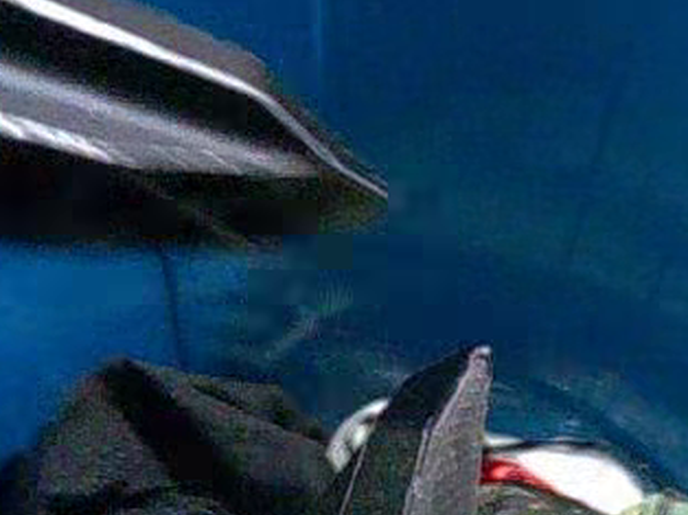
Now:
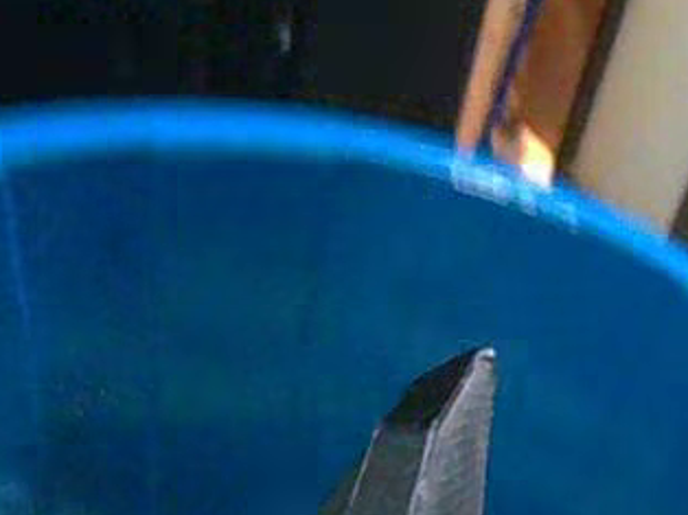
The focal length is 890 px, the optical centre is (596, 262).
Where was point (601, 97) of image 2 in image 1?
out of view
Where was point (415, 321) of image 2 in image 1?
out of view
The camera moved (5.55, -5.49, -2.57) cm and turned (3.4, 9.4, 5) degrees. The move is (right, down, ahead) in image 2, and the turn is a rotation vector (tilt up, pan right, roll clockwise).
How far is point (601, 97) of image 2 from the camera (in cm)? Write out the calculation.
In image 1: out of view, so can't triangulate
Depth by eye ≈ 129.0 cm
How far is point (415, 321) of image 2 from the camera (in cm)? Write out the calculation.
In image 1: out of view, so can't triangulate
Depth by eye ≈ 31.0 cm
